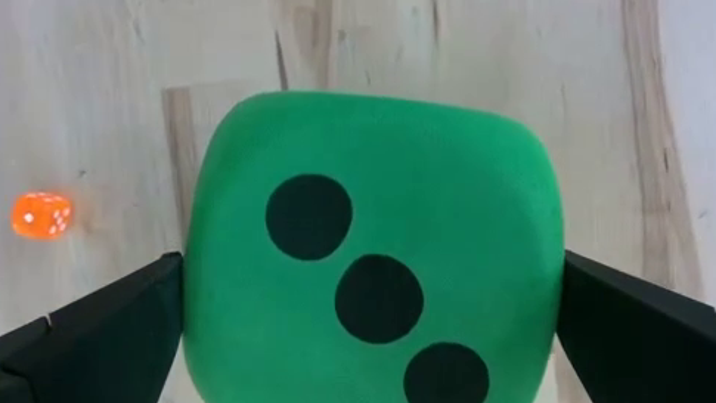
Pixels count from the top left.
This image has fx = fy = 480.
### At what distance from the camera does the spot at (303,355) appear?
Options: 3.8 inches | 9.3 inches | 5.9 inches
3.8 inches

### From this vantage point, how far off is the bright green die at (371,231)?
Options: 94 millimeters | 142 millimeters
94 millimeters

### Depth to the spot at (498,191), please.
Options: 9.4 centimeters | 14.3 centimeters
9.4 centimeters

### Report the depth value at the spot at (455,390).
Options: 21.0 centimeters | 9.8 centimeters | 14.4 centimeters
9.8 centimeters

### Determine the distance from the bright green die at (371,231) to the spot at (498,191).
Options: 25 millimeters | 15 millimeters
25 millimeters

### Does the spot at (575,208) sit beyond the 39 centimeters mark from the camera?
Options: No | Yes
No

